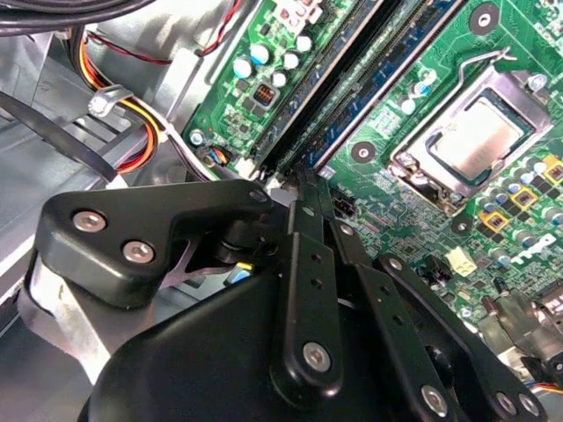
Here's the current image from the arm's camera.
Please tell me the depth of the green motherboard at (422, 62) as seen from the camera. (Unit: centimeters) Leave out the unit.
=> 15.5
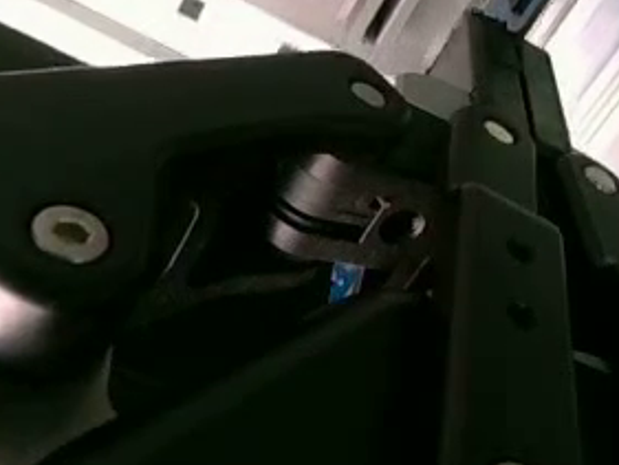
Please tell me the depth of the surface at (439, 247) as seen from the camera. (Unit: centimeters) Leave out the unit.
=> 9.9
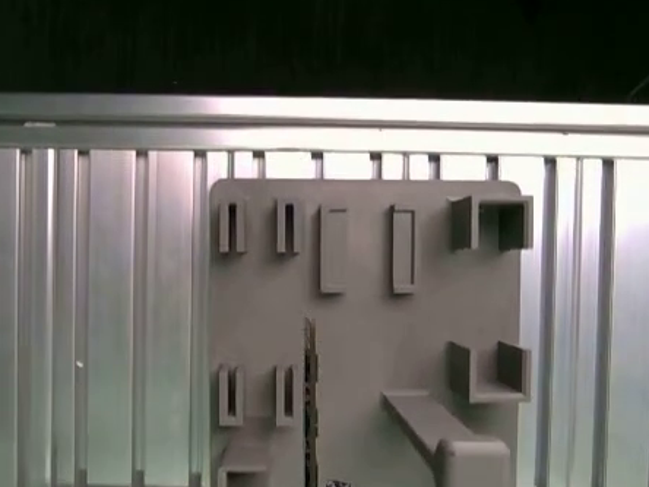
Please tell me the depth of the surface at (275, 329) as seen from the camera. (Unit: centimeters) Leave out the unit.
=> 38.1
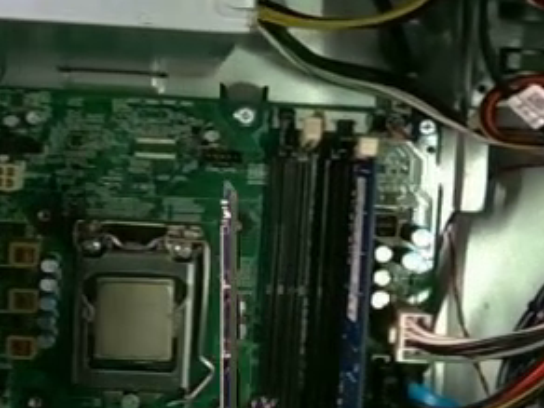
Please tell me the depth of the surface at (204, 205) as seen from the camera. (Unit: centimeters) Leave out the unit.
=> 29.2
